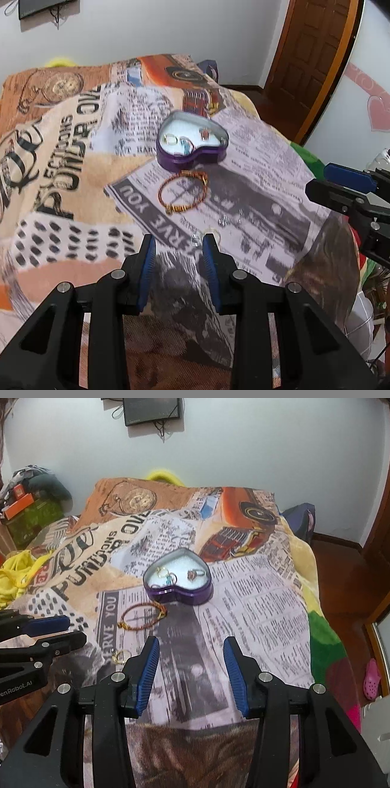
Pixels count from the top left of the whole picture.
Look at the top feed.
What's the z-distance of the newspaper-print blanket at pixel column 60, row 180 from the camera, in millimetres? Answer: 158 millimetres
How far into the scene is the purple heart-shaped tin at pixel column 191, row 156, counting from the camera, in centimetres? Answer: 22.8 centimetres
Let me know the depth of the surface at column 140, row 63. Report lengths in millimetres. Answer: 560 millimetres
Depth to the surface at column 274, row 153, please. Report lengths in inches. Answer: 11.3 inches
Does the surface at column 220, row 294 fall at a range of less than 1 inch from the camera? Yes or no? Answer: No
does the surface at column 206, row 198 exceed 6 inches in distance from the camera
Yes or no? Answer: Yes
